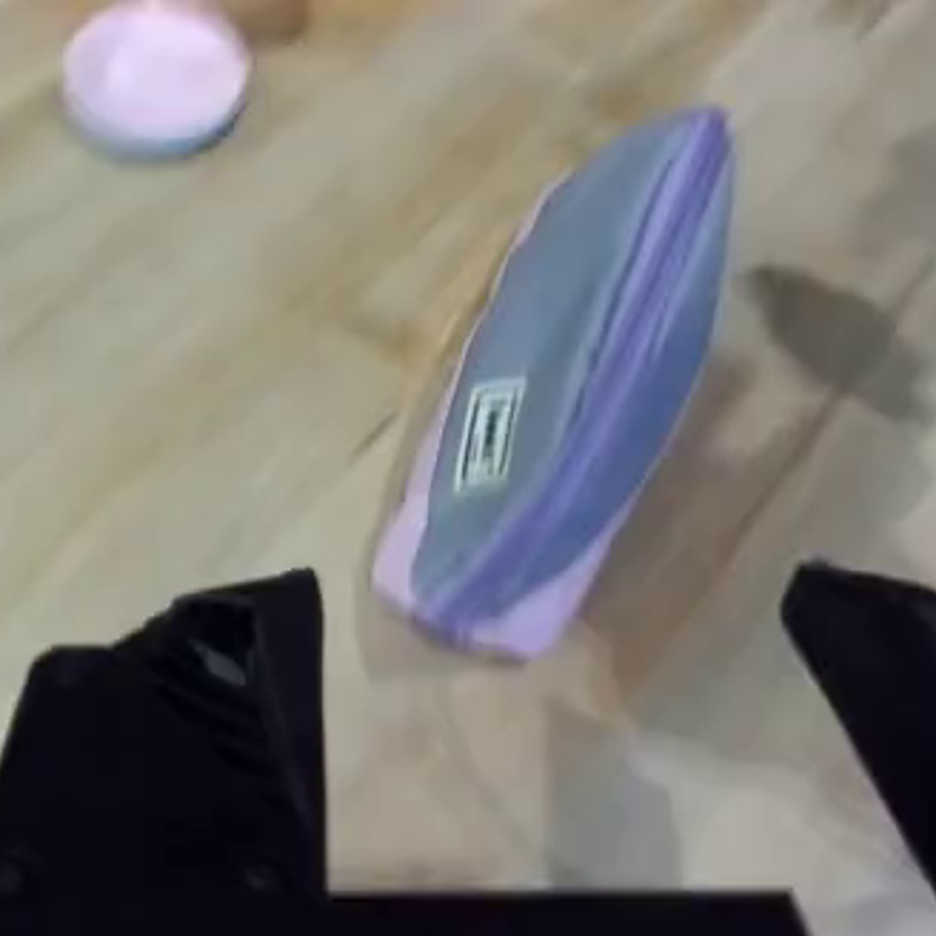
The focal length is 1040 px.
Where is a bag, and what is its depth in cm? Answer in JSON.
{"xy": [572, 386], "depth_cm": 31.7}
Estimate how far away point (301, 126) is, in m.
0.474
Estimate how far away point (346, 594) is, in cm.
38.1
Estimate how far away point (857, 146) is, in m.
0.501
